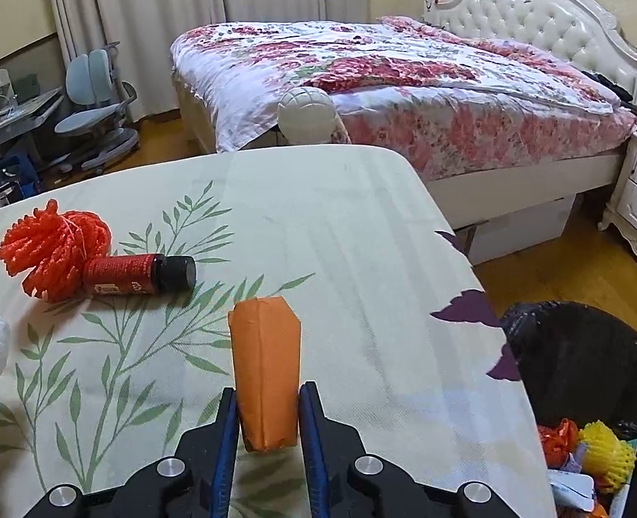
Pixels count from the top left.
Q1. Of the spot at pixel [7, 233] and the spot at pixel [80, 155], which sits deeper in the scene?
A1. The spot at pixel [80, 155]

Q2. As seen in the photo, which lies farther from the camera: the spot at pixel [513, 243] or the spot at pixel [68, 177]?
A2. The spot at pixel [68, 177]

Q3. How far are the spot at pixel [513, 243] and the spot at pixel [323, 277] from each other?
A3. About 47.7 inches

Q4. please estimate depth for the spot at pixel [323, 277]
A4. About 8.1 inches

Q5. camera to the spot at pixel [491, 260] distance pls
A5. About 46.9 inches

Q6. How far does the camera sit from the spot at pixel [422, 493]?
A6. About 2.5 inches

